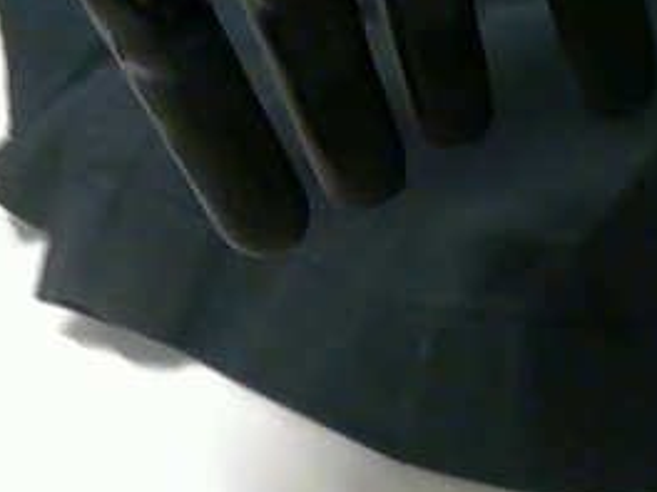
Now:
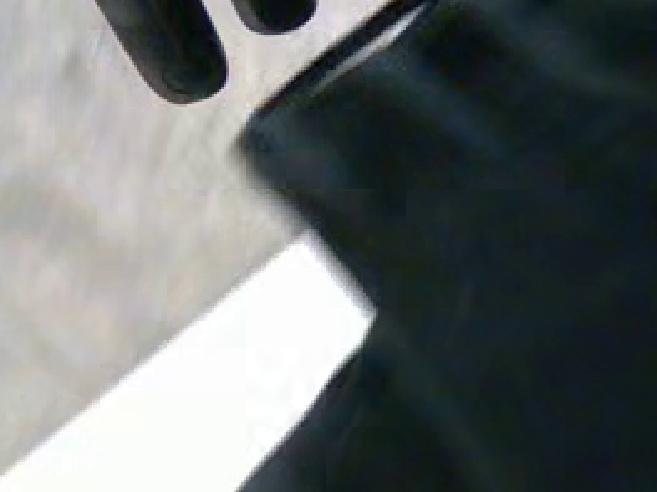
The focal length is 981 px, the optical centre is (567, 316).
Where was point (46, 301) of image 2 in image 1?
out of view
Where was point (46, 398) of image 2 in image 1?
out of view
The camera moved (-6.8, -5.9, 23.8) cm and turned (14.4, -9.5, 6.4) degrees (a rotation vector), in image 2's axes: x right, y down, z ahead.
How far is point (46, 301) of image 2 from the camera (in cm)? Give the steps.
Same point in image 1: out of view, so can't triangulate
Depth by eye: about 53.1 cm
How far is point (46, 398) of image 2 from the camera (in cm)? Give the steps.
Same point in image 1: out of view, so can't triangulate
Depth by eye: about 53.4 cm
